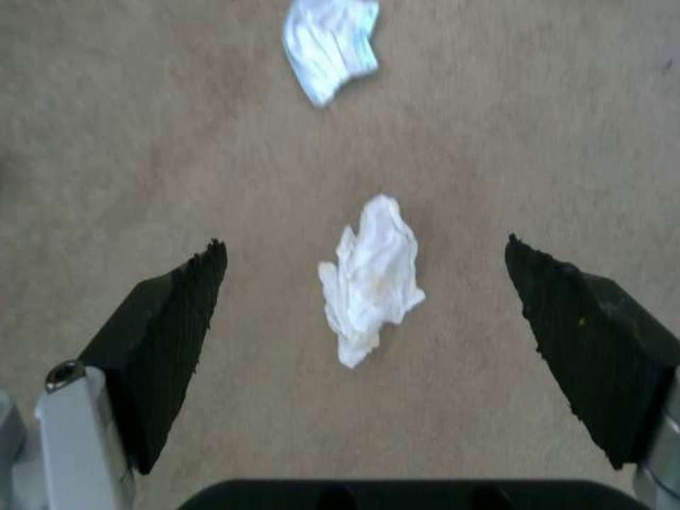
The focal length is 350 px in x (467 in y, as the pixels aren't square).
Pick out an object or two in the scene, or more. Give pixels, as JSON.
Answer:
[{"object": "carpet", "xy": [142, 141]}, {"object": "crumpled white tissue", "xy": [371, 279]}]

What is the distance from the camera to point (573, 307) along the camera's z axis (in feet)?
0.295

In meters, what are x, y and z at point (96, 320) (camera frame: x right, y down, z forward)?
(-0.263, 0.056, 0.374)

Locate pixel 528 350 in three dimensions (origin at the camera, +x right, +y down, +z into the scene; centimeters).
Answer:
(21.2, 8.1, 37.0)

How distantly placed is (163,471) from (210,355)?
3.74 inches

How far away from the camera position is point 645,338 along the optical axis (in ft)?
0.240

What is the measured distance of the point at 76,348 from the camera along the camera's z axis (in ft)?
1.207

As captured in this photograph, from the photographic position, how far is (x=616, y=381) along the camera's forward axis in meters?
0.077

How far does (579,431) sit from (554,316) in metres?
0.346

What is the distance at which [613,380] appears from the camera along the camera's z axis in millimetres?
78

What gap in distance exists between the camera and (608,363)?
0.079 m

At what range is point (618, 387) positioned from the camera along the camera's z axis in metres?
0.077

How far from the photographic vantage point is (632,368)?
0.073 meters
